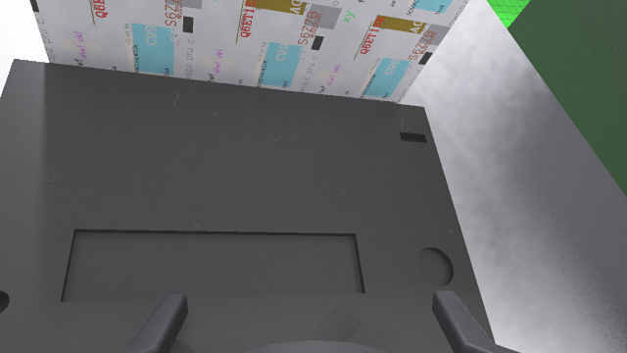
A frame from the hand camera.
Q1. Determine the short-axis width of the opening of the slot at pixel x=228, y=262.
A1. around 3 centimeters

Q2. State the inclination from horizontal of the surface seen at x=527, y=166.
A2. around 0 degrees

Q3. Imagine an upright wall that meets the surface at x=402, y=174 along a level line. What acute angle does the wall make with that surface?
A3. around 90 degrees

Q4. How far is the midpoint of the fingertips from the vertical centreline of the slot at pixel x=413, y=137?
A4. around 12 centimeters

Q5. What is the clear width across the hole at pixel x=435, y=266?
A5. around 2 centimeters

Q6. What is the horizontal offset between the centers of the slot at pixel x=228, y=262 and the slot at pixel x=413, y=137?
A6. around 13 centimeters

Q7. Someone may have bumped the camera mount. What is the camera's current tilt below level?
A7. around 55 degrees

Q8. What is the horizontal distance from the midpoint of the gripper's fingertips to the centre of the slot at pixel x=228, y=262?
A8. around 4 centimeters

